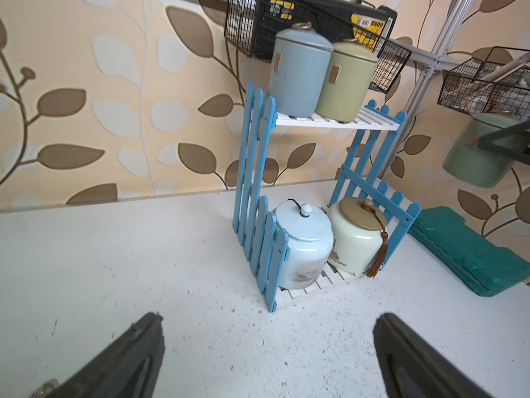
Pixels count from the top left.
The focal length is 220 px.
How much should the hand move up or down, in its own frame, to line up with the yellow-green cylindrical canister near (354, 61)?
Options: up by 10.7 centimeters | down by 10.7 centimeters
up by 10.7 centimeters

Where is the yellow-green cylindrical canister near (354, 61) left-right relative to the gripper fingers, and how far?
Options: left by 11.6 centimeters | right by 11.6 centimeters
right by 11.6 centimeters

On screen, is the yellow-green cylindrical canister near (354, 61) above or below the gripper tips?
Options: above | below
above

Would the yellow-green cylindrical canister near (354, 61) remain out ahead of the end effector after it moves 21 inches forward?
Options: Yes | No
No

